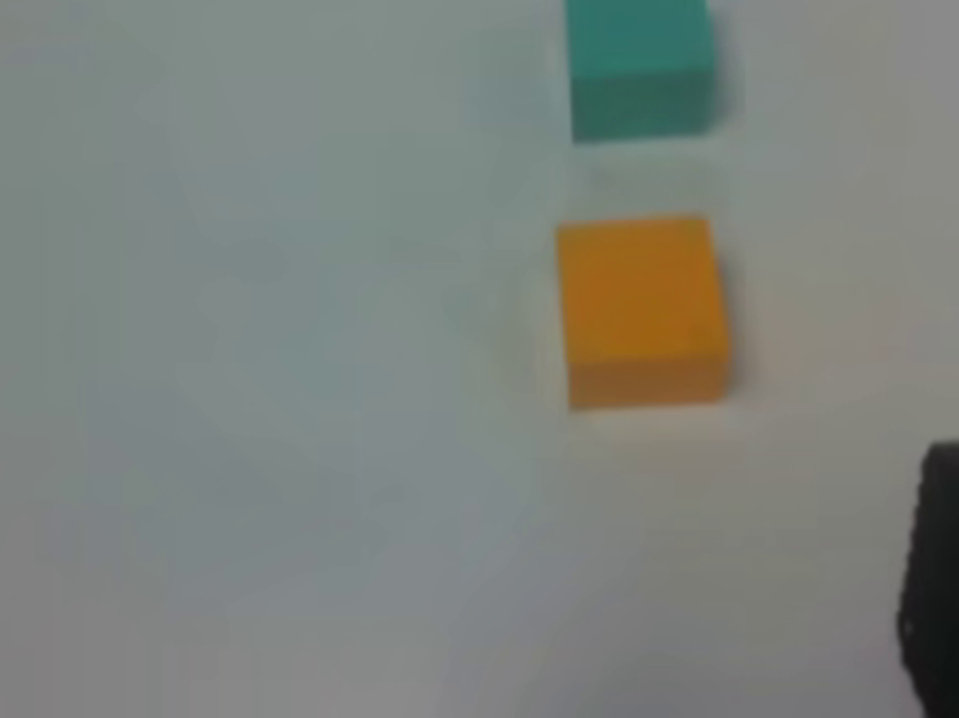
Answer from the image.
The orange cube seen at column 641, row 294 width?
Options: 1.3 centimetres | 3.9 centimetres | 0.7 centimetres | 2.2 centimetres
3.9 centimetres
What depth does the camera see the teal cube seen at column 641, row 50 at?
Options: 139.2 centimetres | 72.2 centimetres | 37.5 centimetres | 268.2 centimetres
37.5 centimetres
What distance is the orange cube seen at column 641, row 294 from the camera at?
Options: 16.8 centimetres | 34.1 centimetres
34.1 centimetres
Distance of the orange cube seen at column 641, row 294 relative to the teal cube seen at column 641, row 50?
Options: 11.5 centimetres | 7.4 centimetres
7.4 centimetres
